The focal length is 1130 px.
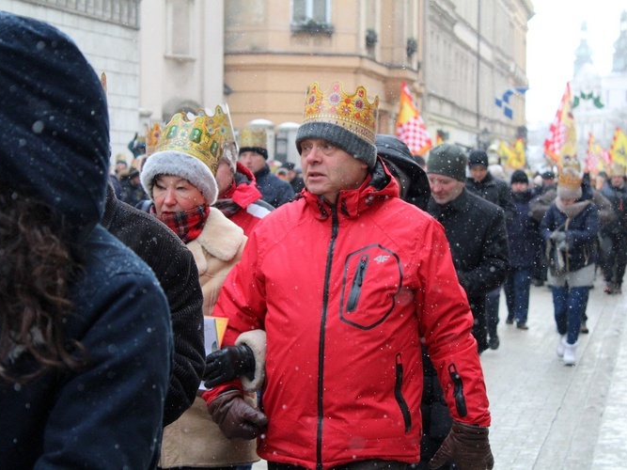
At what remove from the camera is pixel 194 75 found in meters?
28.6

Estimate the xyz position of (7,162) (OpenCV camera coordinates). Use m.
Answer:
(-0.45, -0.11, 1.68)

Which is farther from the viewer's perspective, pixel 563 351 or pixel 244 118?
pixel 244 118

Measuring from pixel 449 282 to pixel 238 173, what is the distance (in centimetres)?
235

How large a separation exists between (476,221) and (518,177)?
9563mm

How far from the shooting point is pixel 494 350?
38.0 feet

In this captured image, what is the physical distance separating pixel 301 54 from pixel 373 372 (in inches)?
1171

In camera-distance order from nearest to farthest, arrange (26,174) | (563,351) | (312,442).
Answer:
1. (26,174)
2. (312,442)
3. (563,351)

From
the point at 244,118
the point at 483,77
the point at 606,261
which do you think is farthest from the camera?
the point at 483,77

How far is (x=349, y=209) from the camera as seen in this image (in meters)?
3.87

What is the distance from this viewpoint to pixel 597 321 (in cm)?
1446

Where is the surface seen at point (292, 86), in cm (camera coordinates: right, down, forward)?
(-60, -427, 3262)

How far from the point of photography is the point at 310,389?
370 centimetres

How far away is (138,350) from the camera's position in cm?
173

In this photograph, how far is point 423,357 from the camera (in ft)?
16.5

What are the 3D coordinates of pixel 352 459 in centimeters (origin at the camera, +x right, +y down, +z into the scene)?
(13, 72, 365)

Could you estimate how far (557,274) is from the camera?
1128cm

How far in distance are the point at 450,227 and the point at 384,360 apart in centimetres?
299

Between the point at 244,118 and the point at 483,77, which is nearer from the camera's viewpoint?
the point at 244,118

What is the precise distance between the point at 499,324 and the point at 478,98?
40.9 meters

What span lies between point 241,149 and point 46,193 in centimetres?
924

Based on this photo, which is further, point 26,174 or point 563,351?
point 563,351

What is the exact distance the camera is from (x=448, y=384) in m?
3.88
